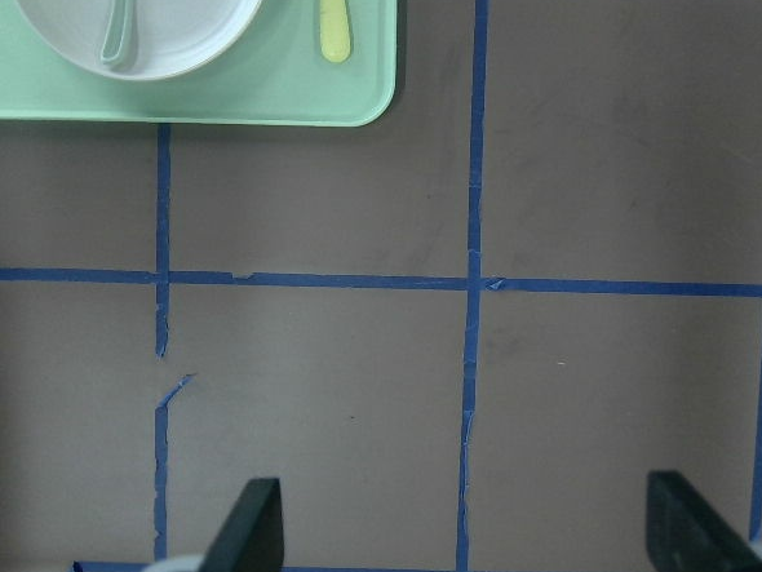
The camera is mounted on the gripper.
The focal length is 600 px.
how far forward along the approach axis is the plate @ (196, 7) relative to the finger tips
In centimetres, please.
31.4 cm in the pointing direction.
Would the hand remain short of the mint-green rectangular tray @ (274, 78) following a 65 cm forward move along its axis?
No
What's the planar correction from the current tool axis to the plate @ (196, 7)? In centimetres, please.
The in-plane displacement from the gripper axis to the plate @ (196, 7) amounts to 18.0 cm to the left and 22.7 cm up.
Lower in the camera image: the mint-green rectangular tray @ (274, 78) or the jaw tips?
In the camera image, the jaw tips appear lower than the mint-green rectangular tray @ (274, 78).
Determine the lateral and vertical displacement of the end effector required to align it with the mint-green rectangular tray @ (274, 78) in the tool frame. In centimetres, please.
Move the gripper 12.3 cm to the left and 17.5 cm up.
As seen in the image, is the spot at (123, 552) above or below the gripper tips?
The spot at (123, 552) appears below the gripper tips in the image.
